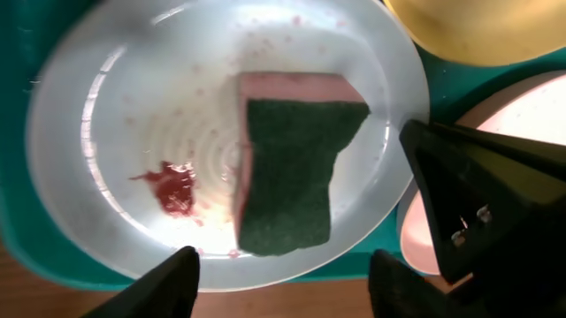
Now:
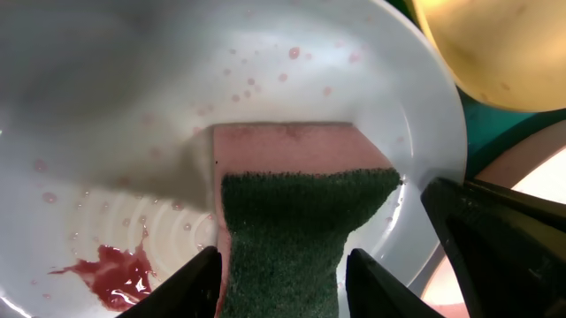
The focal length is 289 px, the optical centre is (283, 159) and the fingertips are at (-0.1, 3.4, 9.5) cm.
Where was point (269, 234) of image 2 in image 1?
[277, 143]
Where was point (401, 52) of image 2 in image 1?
[373, 19]
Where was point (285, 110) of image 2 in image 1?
[290, 64]
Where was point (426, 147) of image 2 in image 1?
[400, 95]
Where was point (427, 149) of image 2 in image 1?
[401, 97]
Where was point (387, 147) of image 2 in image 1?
[371, 96]
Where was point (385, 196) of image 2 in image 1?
[359, 121]
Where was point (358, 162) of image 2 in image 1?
[340, 97]
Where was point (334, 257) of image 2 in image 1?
[326, 172]
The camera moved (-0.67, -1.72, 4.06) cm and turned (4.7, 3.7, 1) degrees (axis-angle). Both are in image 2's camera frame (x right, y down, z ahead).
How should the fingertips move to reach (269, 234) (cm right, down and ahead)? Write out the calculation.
In image 1: (277, 143)
Lens distortion: small
Corrected for the turn = (277, 143) rotated by (-4.7, -3.7, -1) degrees = (258, 167)
Disparity in y = 167 − 234 = -67 px
Pixels from centre = 167 − 159 = 8 px
Depth = (focal length × move down − pixels from centre × move ahead) ÷ disparity = (289 × (-1.72) − 8 × 4.06) ÷ (-67) = (-497.08 − 32.48) ÷ (-67) = -529.56 ÷ (-67) = 7.9 cm
Right of the camera = (x − centre x) × depth ÷ focal length = (269 − 283) × 7.9 ÷ 289 = -0.4 cm
Down from the camera = (y − centre y) × depth ÷ focal length = (234 − 159) × 7.9 ÷ 289 = 2.1 cm
Offset = (right, down, depth) − fingertips = (-0.4, 2.1, 7.9) − (-0.1, 3.4, 9.5) = (-0.3, -1.3, -1.6) cm
Would closing now pinch that exact spot? no
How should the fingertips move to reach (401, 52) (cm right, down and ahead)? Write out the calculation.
In image 1: (373, 19)
Lens distortion: small
Corrected for the turn = (373, 19) rotated by (-4.7, -3.7, -1) degrees = (348, 48)
Disparity in x = 348 − 401 = -53 px
Pixels from centre = 348 − 283 = 65 px
Depth = (focal length × move right − pixels from centre × move ahead) ÷ disparity = (289 × (-0.67) − 65 × 4.06) ÷ (-53) = (-193.63 − 263.9) ÷ (-53) = -457.53 ÷ (-53) = 8.6 cm
Right of the camera = (x − centre x) × depth ÷ focal length = (401 − 283) × 8.6 ÷ 289 = 3.5 cm
Down from the camera = (y − centre y) × depth ÷ focal length = (52 − 159) × 8.6 ÷ 289 = -3.2 cm
Offset = (right, down, depth) − fingertips = (3.5, -3.2, 8.6) − (-0.1, 3.4, 9.5) = (3.6, -6.6, -0.9) cm
Would closing now pinch that exact spot? no
